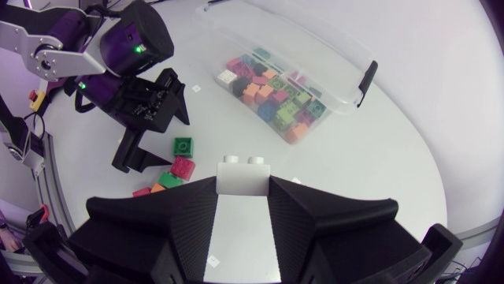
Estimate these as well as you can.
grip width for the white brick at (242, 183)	0.019 m
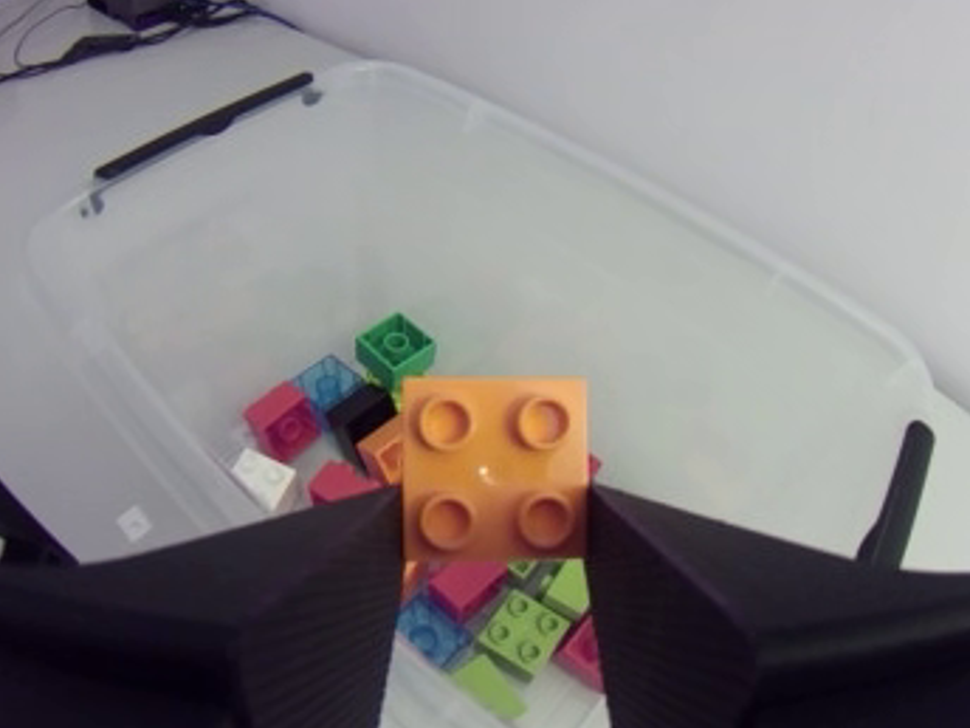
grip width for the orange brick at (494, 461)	0.030 m
